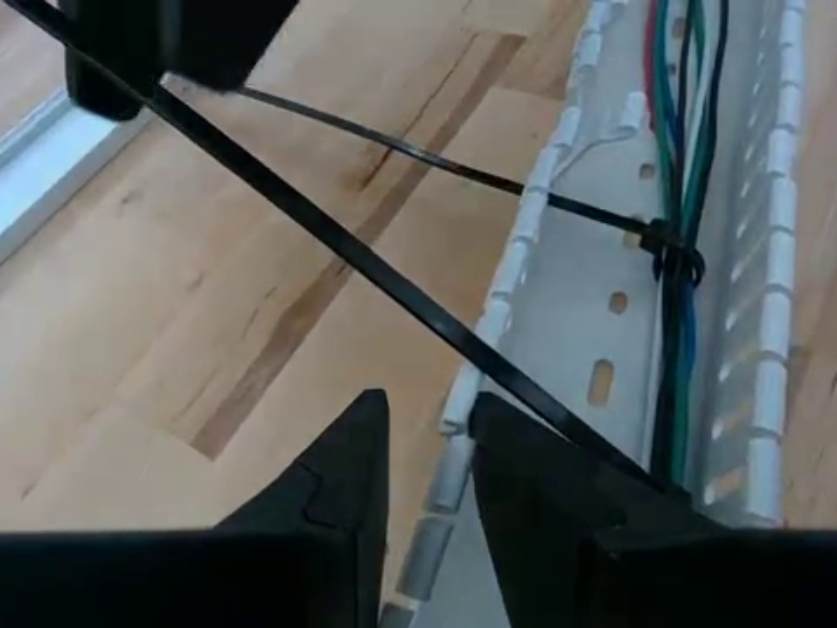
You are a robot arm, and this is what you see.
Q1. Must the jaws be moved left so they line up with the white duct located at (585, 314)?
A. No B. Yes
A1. A

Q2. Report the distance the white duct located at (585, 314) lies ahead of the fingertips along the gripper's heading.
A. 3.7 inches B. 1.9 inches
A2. B

